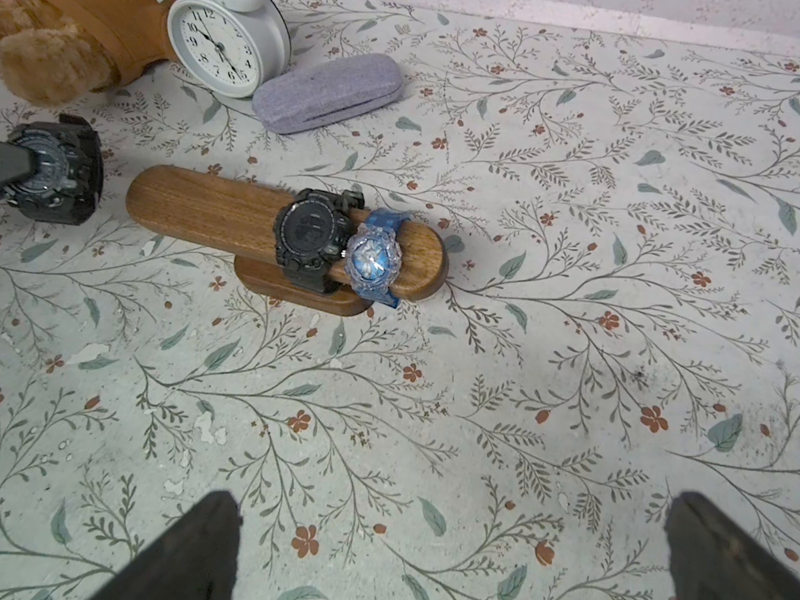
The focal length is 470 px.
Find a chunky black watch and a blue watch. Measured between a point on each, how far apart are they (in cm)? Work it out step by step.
Chunky black watch: pixel (314, 226), depth ~ 32.1 cm
Blue watch: pixel (374, 247), depth ~ 30.6 cm
Difference in the image plane ~ 4.6 cm
Depth difference = 32.1 - 30.6 = 1.5 cm
Straight-line distance = sqrt(difference in the image plane**2 + depth difference**2) = sqrt(4.6**2 + 1.5**2) = 4.8 cm
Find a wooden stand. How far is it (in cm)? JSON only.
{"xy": [217, 212], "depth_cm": 35.0}
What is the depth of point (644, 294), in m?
0.394
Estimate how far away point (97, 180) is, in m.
0.350
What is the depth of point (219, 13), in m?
0.454
